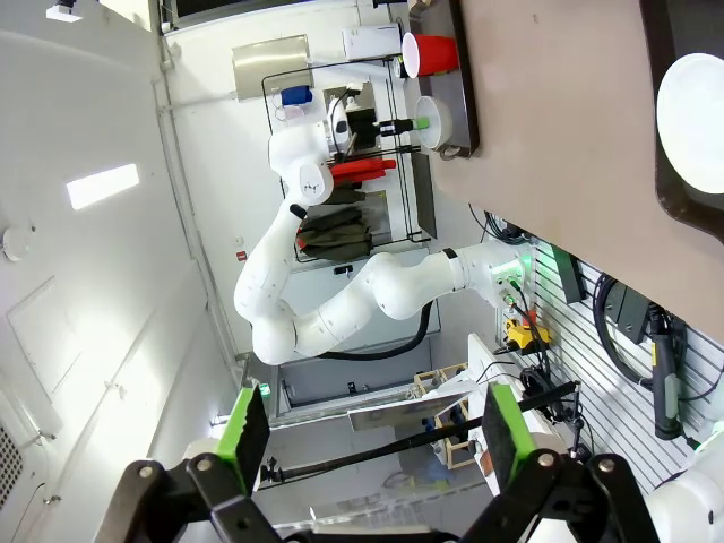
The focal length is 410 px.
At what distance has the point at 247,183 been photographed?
352.6cm

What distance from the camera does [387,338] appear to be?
4.39 m

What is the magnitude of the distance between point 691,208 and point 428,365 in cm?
436.5

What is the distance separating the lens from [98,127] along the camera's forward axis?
2202 millimetres

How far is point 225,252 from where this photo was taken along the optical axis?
12.431 feet

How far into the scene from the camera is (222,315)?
159.82 inches

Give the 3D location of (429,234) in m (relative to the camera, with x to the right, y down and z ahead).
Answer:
(0.593, -0.445, 3.906)

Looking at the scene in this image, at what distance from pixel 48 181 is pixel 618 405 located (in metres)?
2.58

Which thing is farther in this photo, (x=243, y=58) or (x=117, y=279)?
(x=243, y=58)

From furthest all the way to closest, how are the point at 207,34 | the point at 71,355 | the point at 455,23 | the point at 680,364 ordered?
the point at 207,34
the point at 71,355
the point at 455,23
the point at 680,364

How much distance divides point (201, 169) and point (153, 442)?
2379 millimetres

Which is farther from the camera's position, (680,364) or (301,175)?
(301,175)

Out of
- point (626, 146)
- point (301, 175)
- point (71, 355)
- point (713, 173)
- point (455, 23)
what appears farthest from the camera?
point (71, 355)

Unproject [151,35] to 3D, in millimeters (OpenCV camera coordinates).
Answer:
(-1956, -2215, 2872)

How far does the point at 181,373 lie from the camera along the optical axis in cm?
302.0

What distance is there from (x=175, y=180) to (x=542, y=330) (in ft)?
11.09

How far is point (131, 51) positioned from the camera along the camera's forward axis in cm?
258.6

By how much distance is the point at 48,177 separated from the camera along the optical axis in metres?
1.70

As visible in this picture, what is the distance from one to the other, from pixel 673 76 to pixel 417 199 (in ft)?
11.78

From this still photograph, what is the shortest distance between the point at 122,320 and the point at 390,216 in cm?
250.8

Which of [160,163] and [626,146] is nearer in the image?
[626,146]

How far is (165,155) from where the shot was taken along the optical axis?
3.22 meters

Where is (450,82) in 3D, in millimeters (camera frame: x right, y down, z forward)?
(180, -431, 806)
